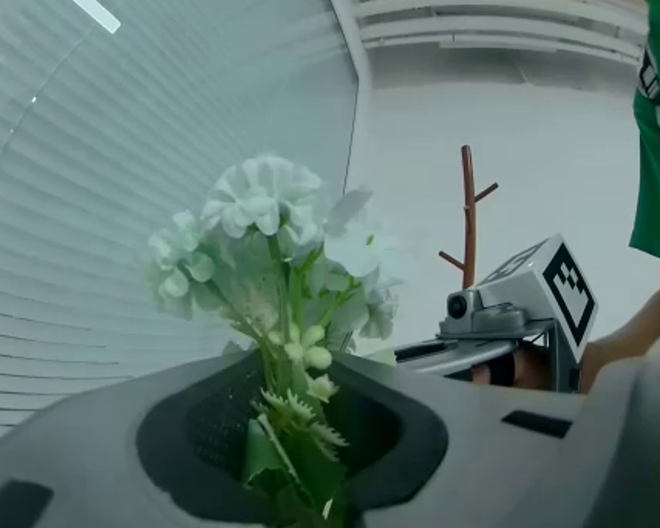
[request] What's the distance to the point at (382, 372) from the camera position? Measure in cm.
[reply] Maybe 8.5 cm.
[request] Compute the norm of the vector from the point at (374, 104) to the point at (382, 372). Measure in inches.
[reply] roughly 66.8 in
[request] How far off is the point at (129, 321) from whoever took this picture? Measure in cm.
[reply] 23.6 cm.
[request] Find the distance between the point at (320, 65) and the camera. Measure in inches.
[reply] 26.8 in from the camera.
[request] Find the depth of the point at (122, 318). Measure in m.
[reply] Looks like 0.228 m.
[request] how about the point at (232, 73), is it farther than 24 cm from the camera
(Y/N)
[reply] Y
